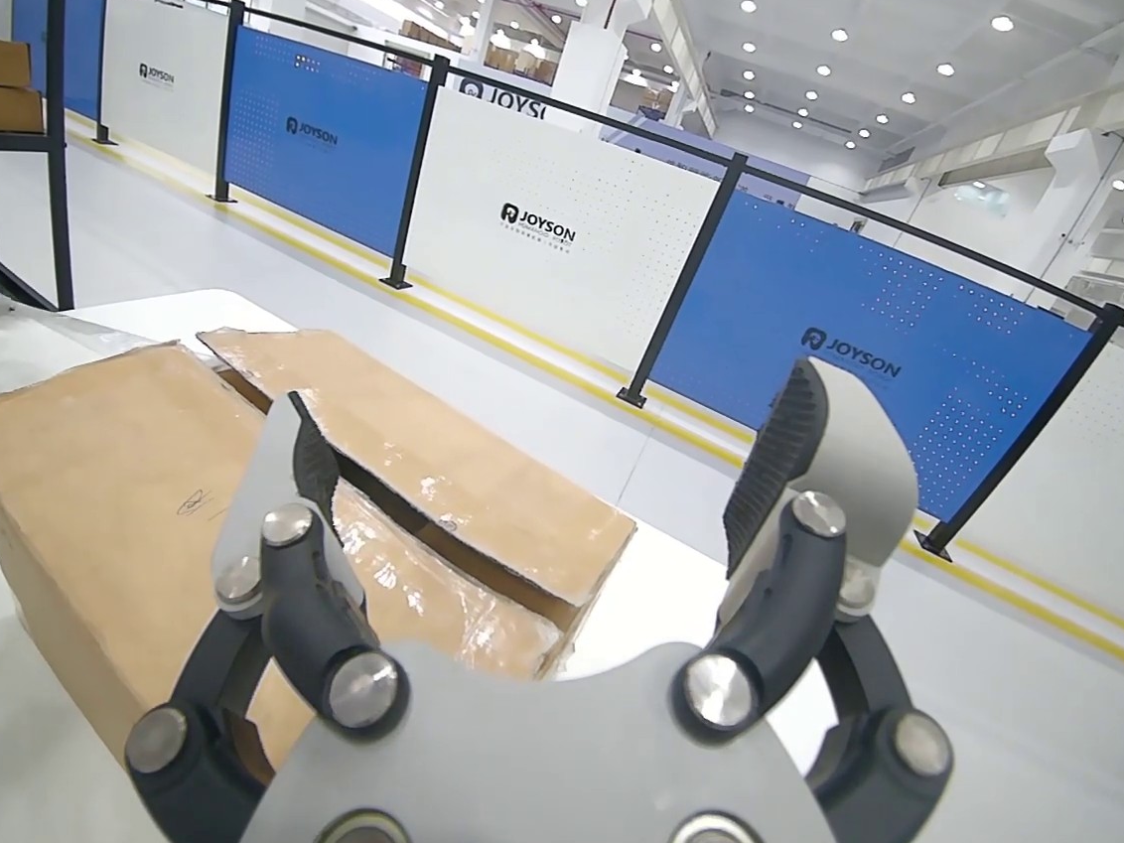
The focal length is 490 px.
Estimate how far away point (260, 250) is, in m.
2.430
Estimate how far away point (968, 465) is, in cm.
189.3
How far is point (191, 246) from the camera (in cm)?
222.3
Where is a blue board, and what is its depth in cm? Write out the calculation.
Pixel: (960, 362)
Opposite edges: (698, 273), (1021, 429)
Size in the image = √((1021 - 698)² + (429 - 273)²) = 359 px
Real size ≈ 138.6 cm
Depth = focal length × real size / size in the image = 490 × 138.6 / 359 = 189.2 cm
